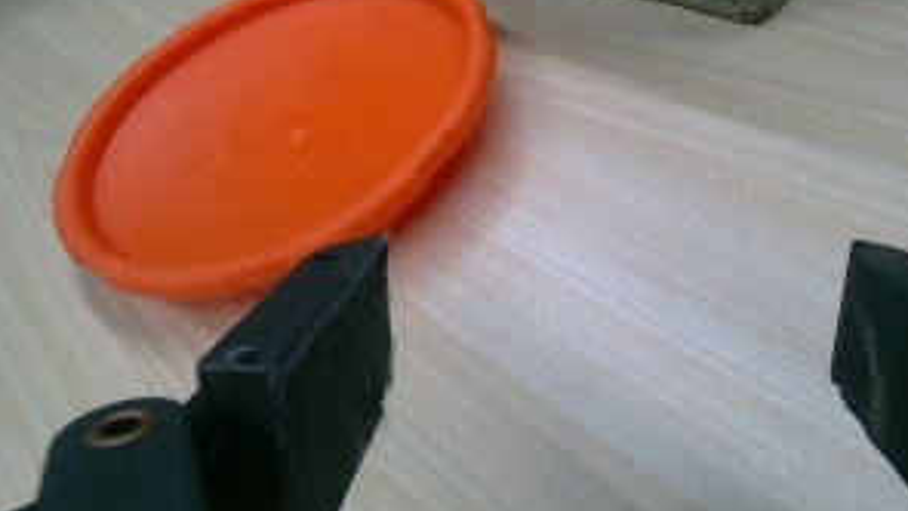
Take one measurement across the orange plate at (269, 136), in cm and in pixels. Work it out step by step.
Physical size ≈ 14.4 cm
Edge pixels: (60, 235), (489, 27)
Apparent size = √((489 − 60)² + (235 − 27)²) = 477 px
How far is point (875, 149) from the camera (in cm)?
18.0
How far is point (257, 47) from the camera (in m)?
0.259
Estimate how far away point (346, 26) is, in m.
0.255
